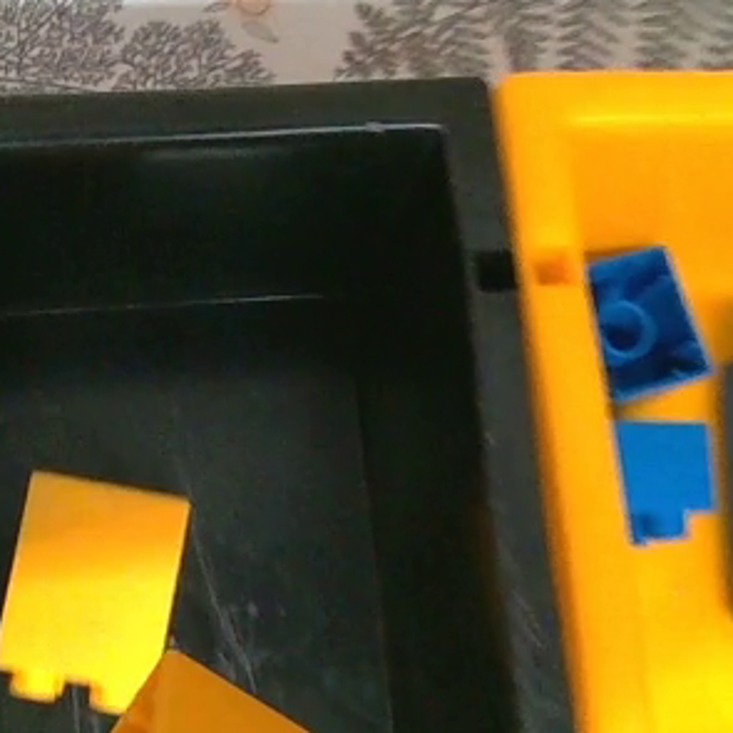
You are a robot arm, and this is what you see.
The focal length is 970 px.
the way the black plastic bin at (234, 301) has to move sideways to be horizontally centred in the shot: right.
from the camera's view, the yellow plastic brick at (85, 619) is, relative to the black plastic bin at (234, 301), on the left.
Vertical direction in the photo, the yellow plastic brick at (85, 619) to the black plastic bin at (234, 301): up.
